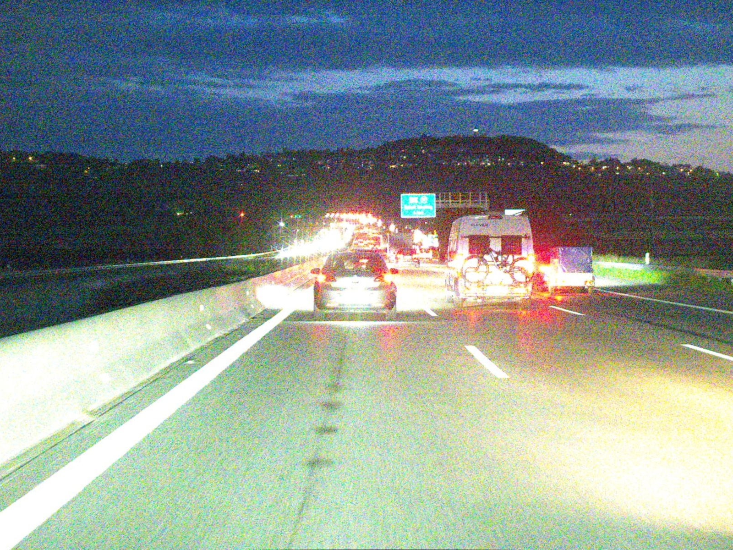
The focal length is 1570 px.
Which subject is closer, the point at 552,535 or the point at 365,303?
the point at 552,535

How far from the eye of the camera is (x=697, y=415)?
1461 centimetres

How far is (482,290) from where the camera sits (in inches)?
1550

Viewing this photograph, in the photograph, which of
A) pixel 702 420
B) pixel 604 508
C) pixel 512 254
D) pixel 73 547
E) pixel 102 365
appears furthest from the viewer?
pixel 512 254

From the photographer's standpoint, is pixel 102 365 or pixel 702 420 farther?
pixel 102 365

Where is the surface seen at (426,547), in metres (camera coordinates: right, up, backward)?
(0.31, -1.40, -8.10)

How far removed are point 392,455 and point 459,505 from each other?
2.23m

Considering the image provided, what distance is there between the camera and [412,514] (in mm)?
9143

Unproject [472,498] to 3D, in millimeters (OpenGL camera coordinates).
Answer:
(659, -1381, -9768)

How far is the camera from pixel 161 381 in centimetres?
1773

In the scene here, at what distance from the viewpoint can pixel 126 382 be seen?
1590cm

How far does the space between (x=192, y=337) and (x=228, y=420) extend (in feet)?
27.4

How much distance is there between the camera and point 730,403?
1569cm

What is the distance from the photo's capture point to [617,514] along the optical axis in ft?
30.1

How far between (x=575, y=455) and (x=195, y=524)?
3876mm

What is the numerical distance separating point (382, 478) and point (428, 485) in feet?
1.50

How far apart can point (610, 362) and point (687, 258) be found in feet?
175

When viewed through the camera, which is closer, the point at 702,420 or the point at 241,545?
the point at 241,545

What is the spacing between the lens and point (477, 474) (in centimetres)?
1072

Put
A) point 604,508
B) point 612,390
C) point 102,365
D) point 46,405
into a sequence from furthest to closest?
point 612,390
point 102,365
point 46,405
point 604,508

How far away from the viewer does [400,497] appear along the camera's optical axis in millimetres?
9782

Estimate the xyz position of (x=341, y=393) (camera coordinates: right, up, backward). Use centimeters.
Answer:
(-26, -123, -1655)

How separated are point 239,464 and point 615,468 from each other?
2.66 metres
